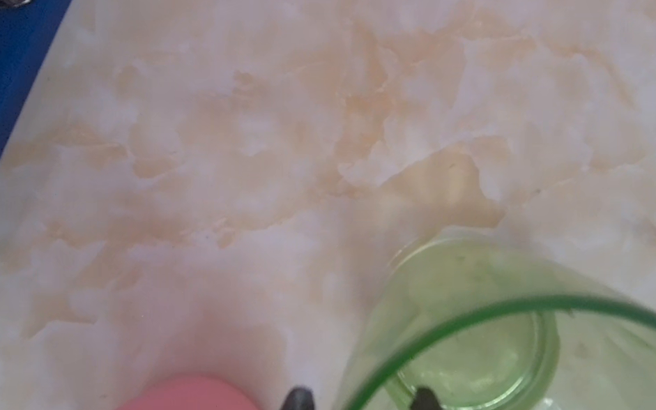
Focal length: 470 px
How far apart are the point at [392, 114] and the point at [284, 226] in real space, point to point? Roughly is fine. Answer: About 5 centimeters, straight-line.
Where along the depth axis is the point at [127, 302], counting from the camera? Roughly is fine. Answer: Depth: 18 centimeters.
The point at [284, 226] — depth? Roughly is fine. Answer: It's about 17 centimeters away.
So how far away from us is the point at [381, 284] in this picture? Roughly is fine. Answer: The depth is 17 centimeters.
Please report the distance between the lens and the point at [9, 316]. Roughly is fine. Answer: 19 centimeters, roughly.
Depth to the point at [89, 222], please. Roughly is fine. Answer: Approximately 18 centimeters.
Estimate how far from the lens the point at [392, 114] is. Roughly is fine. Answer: The depth is 16 centimeters.
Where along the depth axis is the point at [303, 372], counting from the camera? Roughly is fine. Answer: Roughly 18 centimeters from the viewpoint.
